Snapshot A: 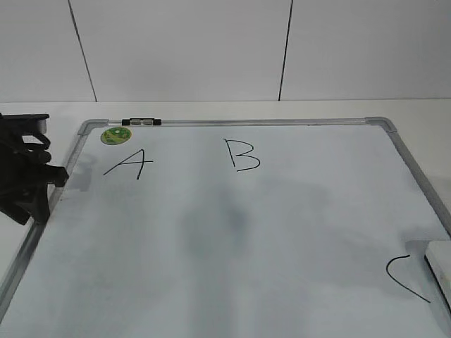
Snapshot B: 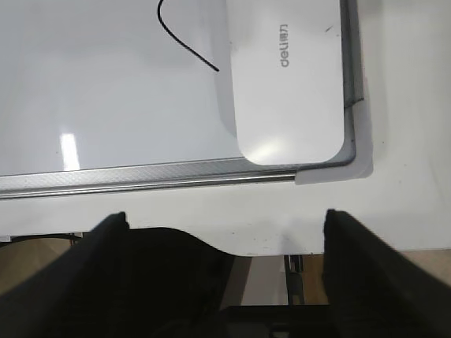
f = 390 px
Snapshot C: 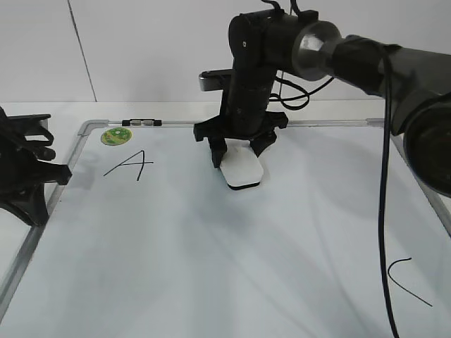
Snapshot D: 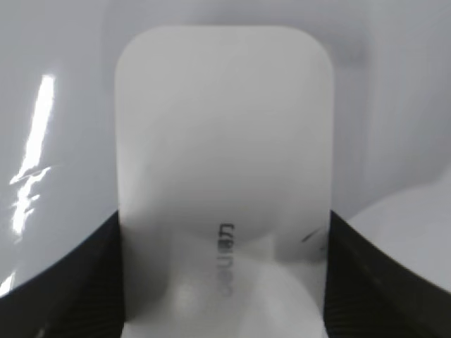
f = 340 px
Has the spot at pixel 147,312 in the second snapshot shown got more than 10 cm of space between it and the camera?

yes

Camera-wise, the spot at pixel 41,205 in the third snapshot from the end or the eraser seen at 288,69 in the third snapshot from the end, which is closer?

eraser seen at 288,69 in the third snapshot from the end

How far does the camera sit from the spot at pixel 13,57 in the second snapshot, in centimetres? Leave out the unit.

27.7

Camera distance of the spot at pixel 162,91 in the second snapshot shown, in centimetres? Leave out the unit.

26.0

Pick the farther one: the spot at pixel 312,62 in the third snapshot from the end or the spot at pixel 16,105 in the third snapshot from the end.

spot at pixel 16,105 in the third snapshot from the end

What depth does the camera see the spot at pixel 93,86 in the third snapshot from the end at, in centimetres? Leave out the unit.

26.9

